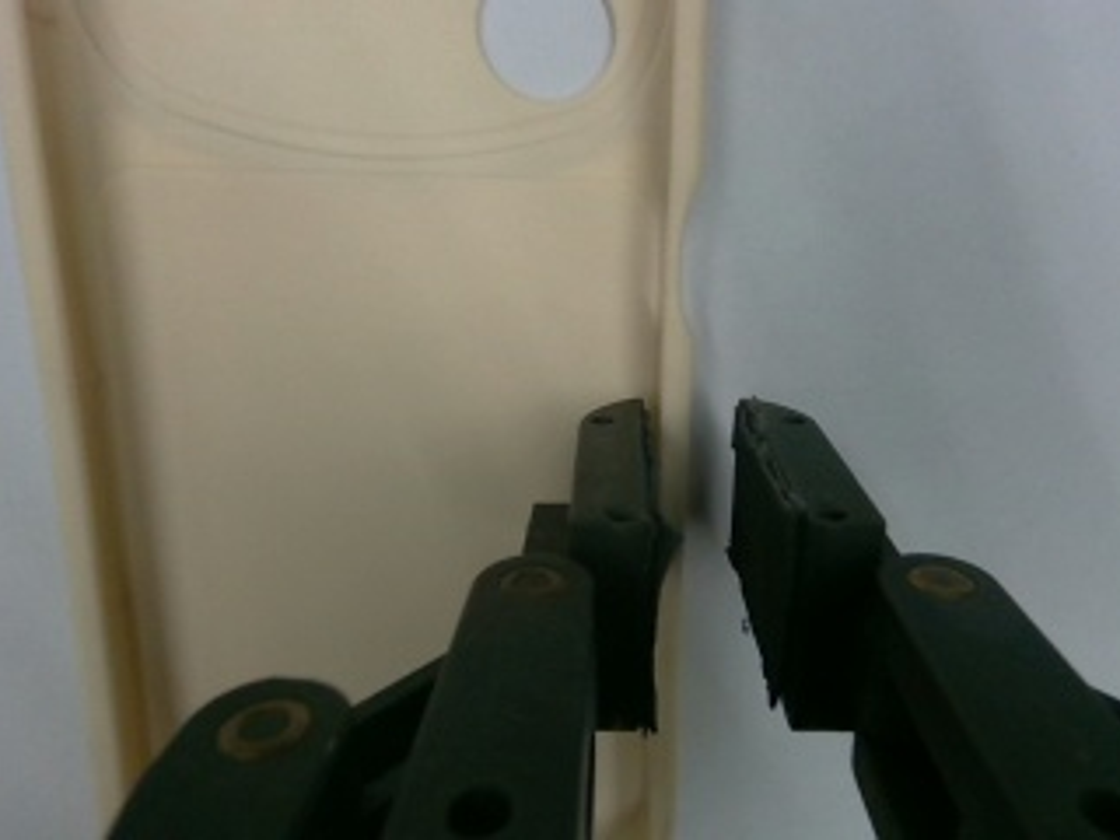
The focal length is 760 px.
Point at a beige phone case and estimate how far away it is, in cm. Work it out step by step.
Location: (351, 239)
Endpoints: (50, 402), (684, 402)
Apparent span = 684 − 50 = 634 px
Actual span ≈ 7.5 cm
Depth = focal length × actual span / apparent span = 760 × 7.5 / 634 = 9.0 cm
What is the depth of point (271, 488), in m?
0.091
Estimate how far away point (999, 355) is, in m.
0.118
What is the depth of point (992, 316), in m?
0.117
